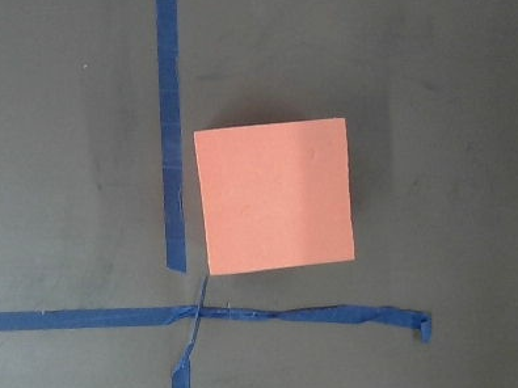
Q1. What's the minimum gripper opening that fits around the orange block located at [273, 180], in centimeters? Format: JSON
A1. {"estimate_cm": 5.9}

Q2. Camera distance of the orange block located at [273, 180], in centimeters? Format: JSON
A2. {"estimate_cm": 24.6}

